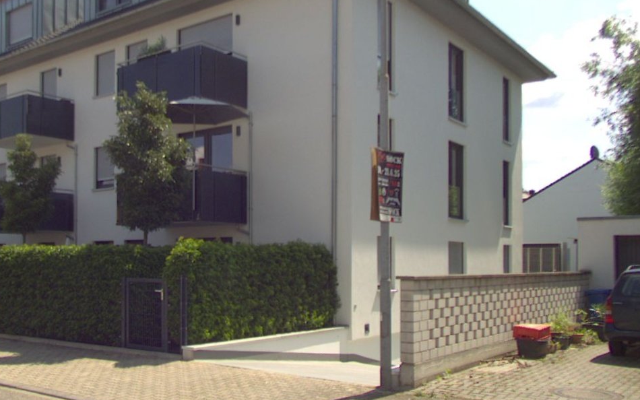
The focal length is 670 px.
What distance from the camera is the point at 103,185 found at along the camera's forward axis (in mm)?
19092

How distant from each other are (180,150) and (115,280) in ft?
9.15

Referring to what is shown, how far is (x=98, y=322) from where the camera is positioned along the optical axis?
11722 mm

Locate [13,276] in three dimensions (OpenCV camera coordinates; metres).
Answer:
(-6.33, 1.52, 13.02)

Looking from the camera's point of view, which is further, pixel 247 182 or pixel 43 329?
pixel 247 182

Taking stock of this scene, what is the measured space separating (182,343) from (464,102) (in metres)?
13.5

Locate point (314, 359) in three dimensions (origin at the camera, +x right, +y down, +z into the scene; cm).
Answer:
(-12, 285, 1244)

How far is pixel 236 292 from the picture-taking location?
38.7 feet

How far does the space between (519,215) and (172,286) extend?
17204mm

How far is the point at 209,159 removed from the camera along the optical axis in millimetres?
17345

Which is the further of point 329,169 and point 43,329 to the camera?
point 329,169

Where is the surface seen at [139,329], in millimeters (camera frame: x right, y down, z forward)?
(-3199, 2246, 11566)

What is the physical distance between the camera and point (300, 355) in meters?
13.0

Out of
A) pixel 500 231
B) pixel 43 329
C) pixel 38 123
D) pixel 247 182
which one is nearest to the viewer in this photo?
pixel 43 329

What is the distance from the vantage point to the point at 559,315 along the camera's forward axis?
1390 cm

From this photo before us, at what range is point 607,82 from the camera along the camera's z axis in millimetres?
20541

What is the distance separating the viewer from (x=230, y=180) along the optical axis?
16.3 m

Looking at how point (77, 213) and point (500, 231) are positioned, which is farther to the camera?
point (500, 231)

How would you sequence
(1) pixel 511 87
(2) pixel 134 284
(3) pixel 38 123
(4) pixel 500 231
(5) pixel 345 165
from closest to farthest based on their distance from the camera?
1. (2) pixel 134 284
2. (5) pixel 345 165
3. (3) pixel 38 123
4. (4) pixel 500 231
5. (1) pixel 511 87

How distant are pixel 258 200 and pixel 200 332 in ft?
18.7

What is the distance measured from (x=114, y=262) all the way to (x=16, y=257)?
9.73ft

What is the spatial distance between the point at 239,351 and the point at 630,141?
1537 centimetres

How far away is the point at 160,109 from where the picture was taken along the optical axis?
40.8 ft
